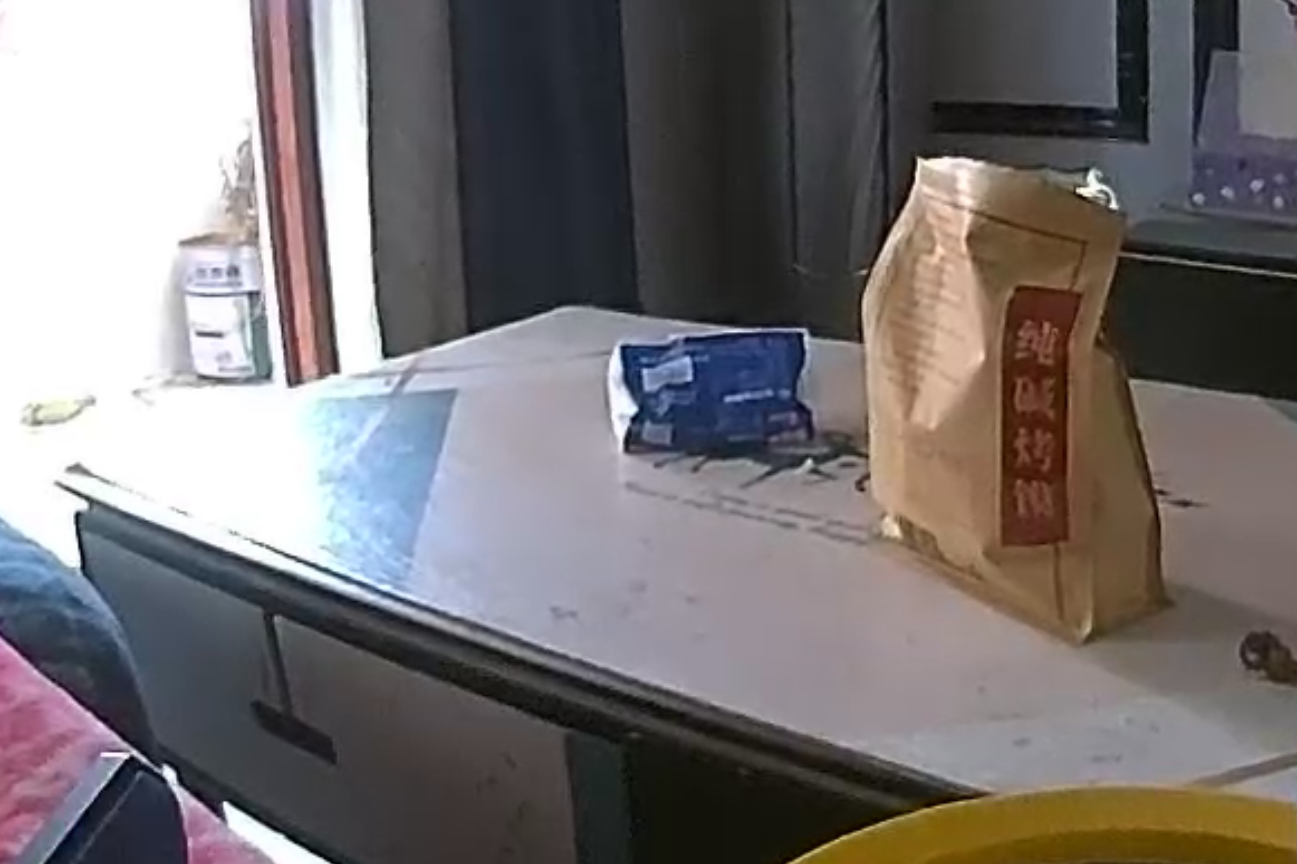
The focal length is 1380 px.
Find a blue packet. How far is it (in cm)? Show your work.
Location: (731, 385)
Endpoints: (613, 402), (800, 389)
Apparent size = √((800 − 613)² + (402 − 389)²) = 187 px
True size ≈ 15.0 cm
Distance = focal length × true size ÷ apparent size = 1380 × 15.0 ÷ 187 = 110.7 cm
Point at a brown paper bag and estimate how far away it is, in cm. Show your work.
Location: (1016, 485)
Endpoints: (993, 166), (1022, 612)
Apparent size = √((1022 − 993)² + (612 − 166)²) = 447 px
True size ≈ 25.0 cm
Distance = focal length × true size ÷ apparent size = 1380 × 25.0 ÷ 447 = 77.2 cm
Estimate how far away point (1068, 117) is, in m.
2.384
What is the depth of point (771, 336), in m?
1.158
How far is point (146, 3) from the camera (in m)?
2.527
